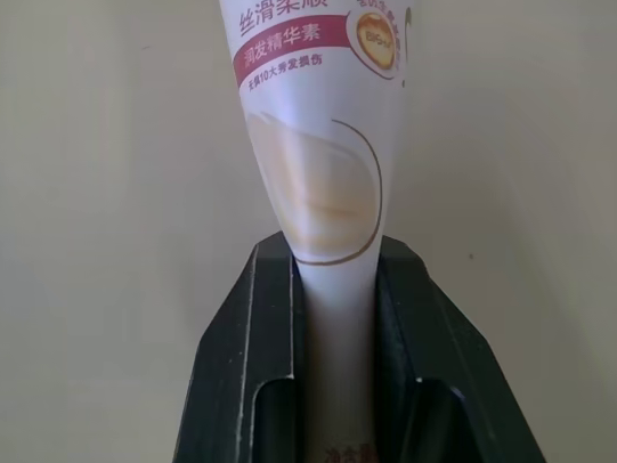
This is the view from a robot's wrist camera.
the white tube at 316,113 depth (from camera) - 66 mm.
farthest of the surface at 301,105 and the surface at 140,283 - The surface at 140,283.
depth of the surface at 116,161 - 123 mm.
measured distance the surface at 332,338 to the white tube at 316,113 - 33 mm.
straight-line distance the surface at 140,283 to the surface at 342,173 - 70 mm.
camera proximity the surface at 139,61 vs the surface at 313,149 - The surface at 313,149.
